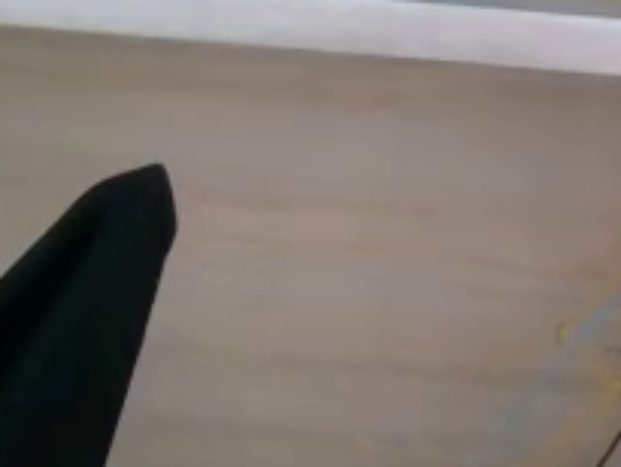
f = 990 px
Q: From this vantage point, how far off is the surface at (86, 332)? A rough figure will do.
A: 11 cm.
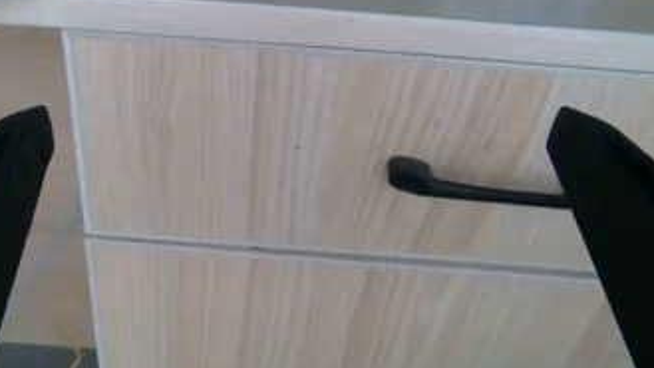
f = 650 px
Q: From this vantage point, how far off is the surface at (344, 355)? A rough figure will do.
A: 43 cm.
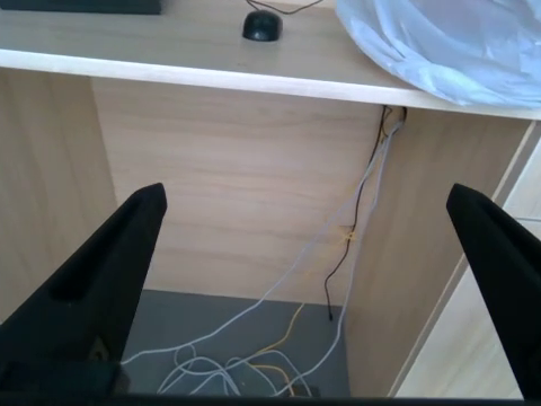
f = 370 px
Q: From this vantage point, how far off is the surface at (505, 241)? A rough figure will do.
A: 10 cm.
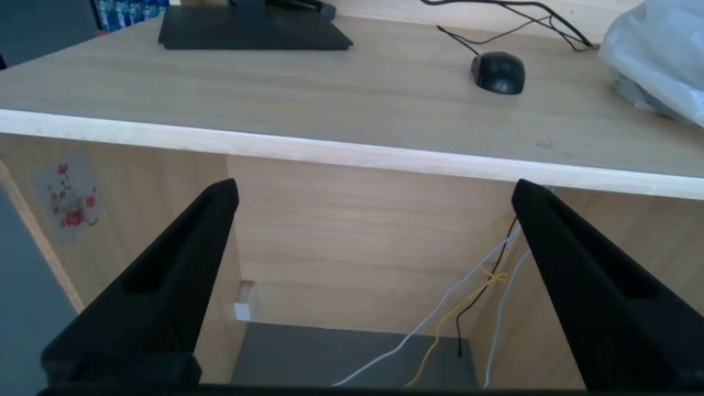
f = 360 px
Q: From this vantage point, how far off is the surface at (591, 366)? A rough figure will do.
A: 9 cm.
